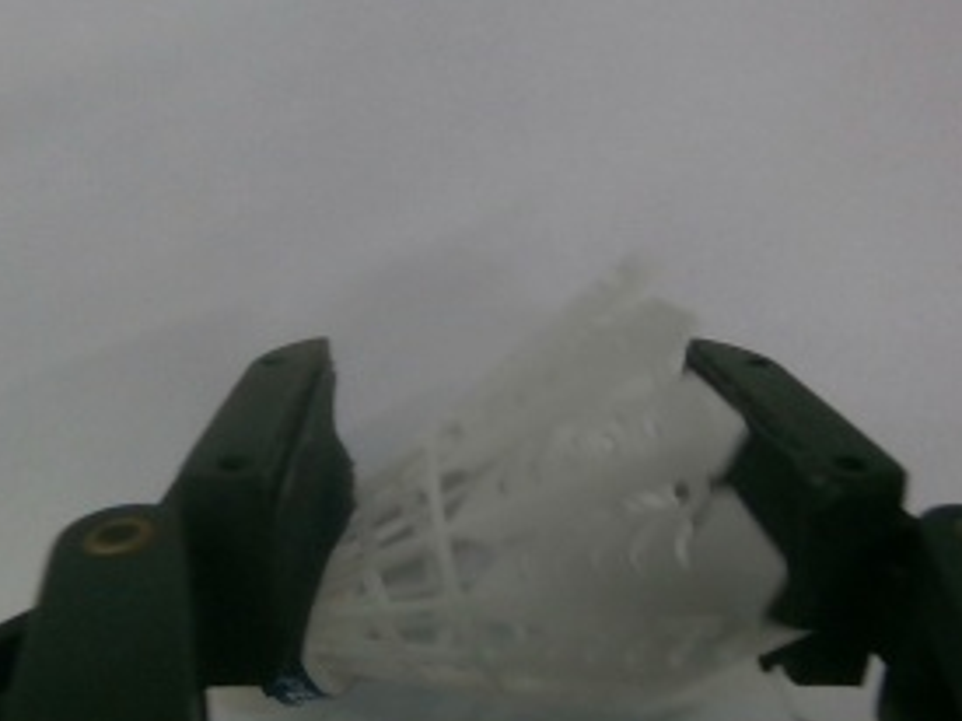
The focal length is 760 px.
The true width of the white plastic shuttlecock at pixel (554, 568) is 5.5 cm.
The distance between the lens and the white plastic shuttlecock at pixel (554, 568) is 8.4 cm.
